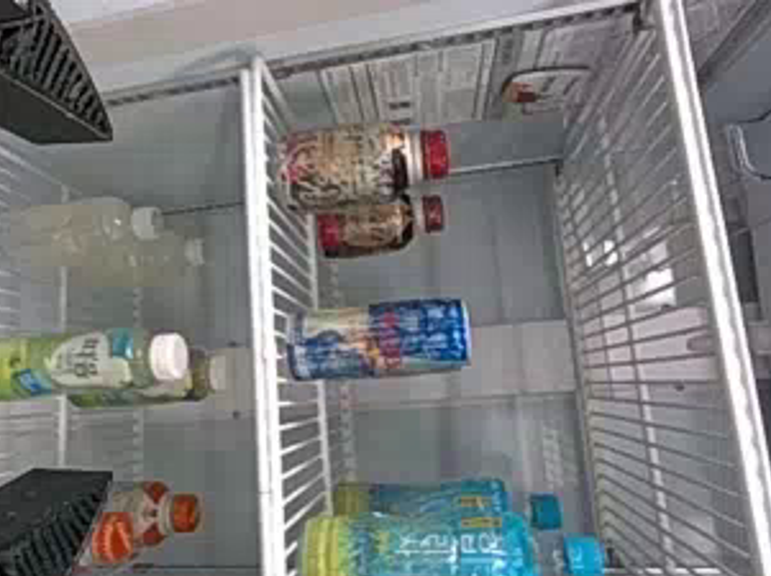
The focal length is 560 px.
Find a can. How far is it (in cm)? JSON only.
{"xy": [380, 339], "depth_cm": 39.7}
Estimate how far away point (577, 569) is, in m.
0.37
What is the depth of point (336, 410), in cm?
67.1
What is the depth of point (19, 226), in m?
0.51
